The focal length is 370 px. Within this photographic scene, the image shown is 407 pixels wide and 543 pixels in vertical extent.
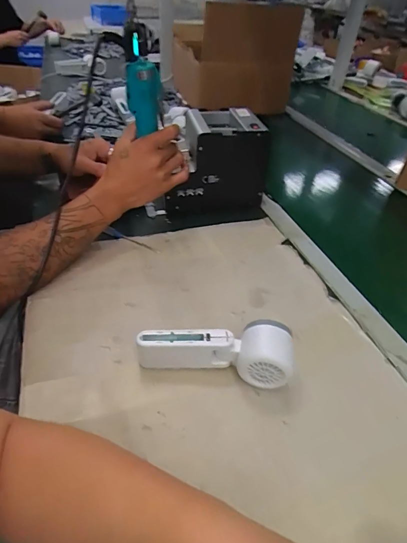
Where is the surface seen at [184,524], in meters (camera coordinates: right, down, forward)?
(-0.011, 0.148, 0.216)

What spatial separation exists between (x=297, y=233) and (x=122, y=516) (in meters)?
0.518

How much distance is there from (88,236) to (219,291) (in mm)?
201

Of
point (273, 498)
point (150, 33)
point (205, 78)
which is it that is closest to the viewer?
point (273, 498)

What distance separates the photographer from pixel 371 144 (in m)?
1.421

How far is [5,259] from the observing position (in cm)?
44.9

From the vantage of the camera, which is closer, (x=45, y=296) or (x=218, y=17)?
(x=45, y=296)

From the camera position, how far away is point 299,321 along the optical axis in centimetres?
47.5

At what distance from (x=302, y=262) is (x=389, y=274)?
57.2 centimetres

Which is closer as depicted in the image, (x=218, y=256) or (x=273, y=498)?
(x=273, y=498)

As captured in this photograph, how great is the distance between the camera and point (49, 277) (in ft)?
1.642

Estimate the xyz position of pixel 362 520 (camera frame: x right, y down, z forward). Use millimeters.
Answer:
(131, 205, 304)

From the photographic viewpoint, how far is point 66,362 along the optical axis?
0.416m

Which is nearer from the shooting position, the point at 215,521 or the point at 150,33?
the point at 215,521

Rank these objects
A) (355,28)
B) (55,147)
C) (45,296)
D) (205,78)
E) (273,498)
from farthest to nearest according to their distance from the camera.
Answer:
(355,28)
(205,78)
(55,147)
(45,296)
(273,498)

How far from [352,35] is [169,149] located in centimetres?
123.0

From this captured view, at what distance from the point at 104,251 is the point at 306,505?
0.425m

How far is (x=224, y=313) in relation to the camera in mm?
484

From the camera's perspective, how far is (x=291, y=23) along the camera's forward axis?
0.901m

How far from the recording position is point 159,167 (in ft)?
1.769

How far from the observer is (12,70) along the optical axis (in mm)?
1535

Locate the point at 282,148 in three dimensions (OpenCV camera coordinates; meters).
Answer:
(0.281, -0.436, 1.310)

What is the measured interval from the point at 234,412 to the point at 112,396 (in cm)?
12.7
